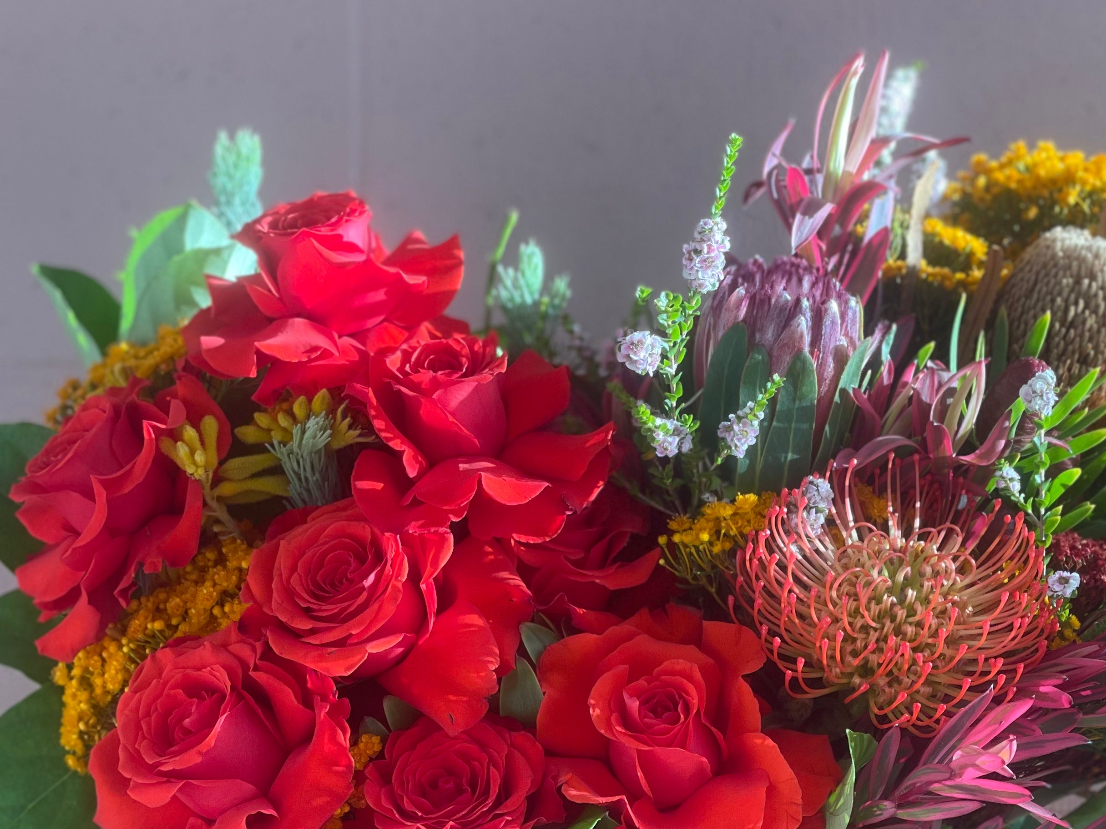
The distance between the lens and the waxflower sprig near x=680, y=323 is 85 cm.
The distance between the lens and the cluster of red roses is 84 cm.
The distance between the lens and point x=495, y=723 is 86 cm.
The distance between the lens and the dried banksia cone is 91 cm.
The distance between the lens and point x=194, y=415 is 88 cm.
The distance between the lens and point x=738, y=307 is 87 cm.
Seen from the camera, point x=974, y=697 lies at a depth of 84 cm.
